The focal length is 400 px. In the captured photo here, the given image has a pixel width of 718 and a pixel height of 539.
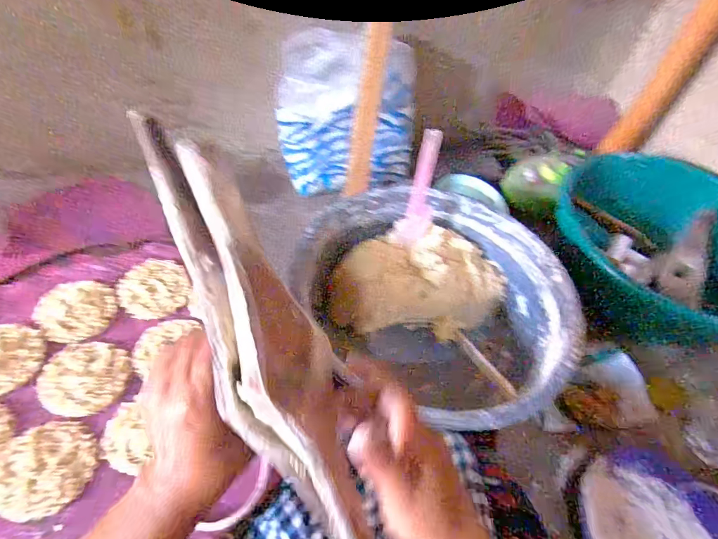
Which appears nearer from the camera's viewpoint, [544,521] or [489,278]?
[544,521]

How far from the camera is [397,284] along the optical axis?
71.1cm

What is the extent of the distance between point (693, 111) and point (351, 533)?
43.25 inches

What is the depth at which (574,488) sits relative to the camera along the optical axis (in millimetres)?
582

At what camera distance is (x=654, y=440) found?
24.03 inches

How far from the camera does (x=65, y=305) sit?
0.443 meters

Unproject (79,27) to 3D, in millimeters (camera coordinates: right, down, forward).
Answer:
(-452, -390, 650)

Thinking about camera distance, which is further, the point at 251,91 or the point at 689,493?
the point at 251,91

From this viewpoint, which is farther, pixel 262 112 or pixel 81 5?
pixel 262 112

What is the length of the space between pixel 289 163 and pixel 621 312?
0.757 meters

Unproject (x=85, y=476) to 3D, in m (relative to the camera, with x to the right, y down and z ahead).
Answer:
(-0.243, 0.183, 0.357)

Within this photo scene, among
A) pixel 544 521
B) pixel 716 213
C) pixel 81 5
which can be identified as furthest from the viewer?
pixel 716 213

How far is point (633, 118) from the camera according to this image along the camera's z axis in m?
0.994

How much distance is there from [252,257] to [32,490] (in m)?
0.310

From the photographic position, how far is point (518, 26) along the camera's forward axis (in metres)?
0.897

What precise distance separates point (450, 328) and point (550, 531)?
31.6cm

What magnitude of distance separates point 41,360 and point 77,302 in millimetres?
69

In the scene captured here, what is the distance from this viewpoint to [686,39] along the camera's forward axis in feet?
2.757

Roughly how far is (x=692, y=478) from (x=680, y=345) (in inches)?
9.43

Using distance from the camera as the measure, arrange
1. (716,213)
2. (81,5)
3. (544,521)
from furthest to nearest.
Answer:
(716,213), (81,5), (544,521)

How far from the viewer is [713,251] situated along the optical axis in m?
0.783

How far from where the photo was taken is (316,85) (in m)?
0.784

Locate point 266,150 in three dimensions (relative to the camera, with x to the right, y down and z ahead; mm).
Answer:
(-220, -281, 953)
